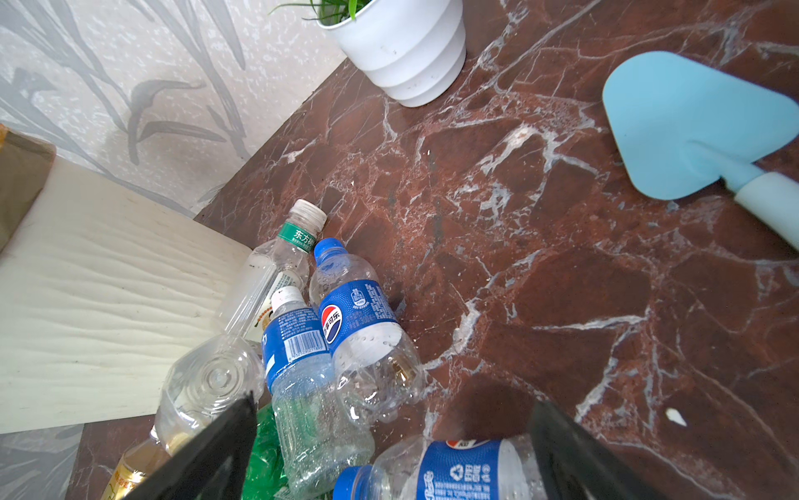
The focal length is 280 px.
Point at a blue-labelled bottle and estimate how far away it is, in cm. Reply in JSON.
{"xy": [375, 358], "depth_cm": 18.1}
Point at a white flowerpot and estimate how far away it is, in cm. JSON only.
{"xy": [403, 40], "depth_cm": 24.1}
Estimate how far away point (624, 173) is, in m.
0.186
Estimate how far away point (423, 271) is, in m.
0.248
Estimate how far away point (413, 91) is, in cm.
29.4
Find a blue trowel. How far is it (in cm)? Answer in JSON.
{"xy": [695, 122], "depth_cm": 16.7}
